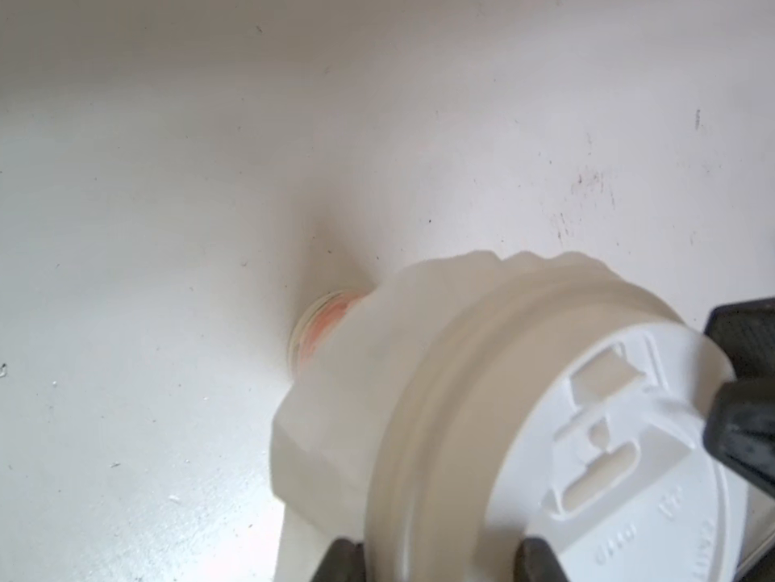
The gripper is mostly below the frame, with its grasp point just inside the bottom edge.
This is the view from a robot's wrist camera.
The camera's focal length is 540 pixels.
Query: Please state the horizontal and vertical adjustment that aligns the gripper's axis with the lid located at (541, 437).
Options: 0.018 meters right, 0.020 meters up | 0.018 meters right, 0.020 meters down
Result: 0.018 meters right, 0.020 meters up
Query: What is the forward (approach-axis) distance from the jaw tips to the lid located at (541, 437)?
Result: 0.009 meters.
